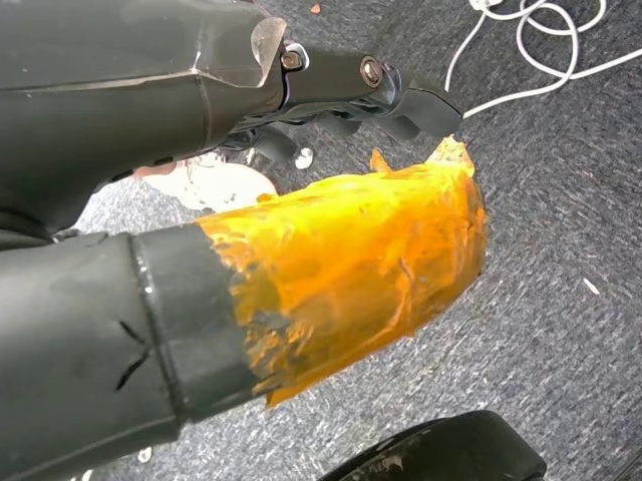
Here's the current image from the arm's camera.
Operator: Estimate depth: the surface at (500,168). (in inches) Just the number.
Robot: 21.0
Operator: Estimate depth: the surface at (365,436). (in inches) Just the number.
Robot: 22.5
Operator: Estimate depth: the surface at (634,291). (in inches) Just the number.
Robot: 16.3
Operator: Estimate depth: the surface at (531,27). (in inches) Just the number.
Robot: 21.4
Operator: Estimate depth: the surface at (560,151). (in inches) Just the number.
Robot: 19.3
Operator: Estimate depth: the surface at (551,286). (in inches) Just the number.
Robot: 18.4
